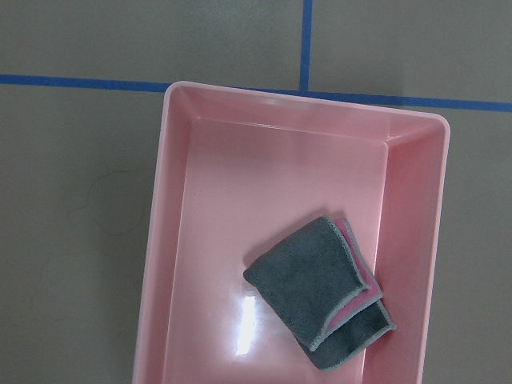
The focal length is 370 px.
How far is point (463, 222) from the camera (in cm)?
42.7
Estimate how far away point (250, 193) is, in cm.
41.1
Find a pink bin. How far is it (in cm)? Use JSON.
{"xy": [412, 241], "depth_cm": 35.6}
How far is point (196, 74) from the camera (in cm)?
40.8
